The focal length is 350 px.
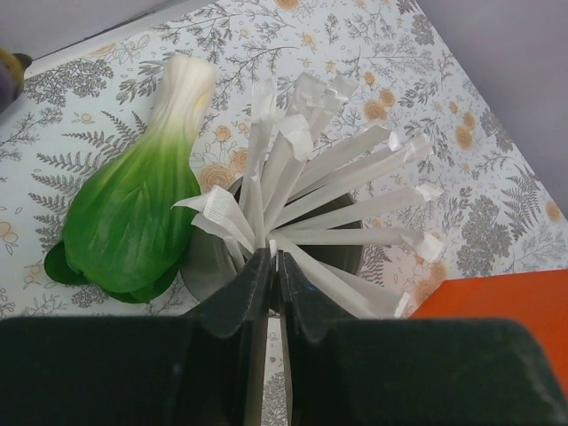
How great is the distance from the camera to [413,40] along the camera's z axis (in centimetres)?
56.8

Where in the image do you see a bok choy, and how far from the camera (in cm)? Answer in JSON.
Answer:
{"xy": [133, 213], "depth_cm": 26.9}

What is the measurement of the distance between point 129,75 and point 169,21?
0.292 ft

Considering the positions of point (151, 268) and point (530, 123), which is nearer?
point (151, 268)

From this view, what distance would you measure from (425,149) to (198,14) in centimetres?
34.2

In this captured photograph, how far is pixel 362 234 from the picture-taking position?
0.760 ft

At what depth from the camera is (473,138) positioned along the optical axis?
22.77 inches

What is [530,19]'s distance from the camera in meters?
0.541

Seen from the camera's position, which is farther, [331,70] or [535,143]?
[535,143]

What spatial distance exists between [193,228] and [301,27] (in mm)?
338

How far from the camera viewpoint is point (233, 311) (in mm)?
83

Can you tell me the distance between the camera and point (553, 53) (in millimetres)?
545

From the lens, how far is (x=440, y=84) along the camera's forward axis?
0.574 metres

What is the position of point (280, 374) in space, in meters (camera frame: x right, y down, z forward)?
(0.003, 0.163, 0.358)

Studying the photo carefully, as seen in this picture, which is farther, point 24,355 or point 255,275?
point 255,275

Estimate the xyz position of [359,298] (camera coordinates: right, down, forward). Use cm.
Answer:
(4.8, 4.8, 20.2)

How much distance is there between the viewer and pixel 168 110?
31.6cm

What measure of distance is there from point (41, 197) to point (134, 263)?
0.122 meters
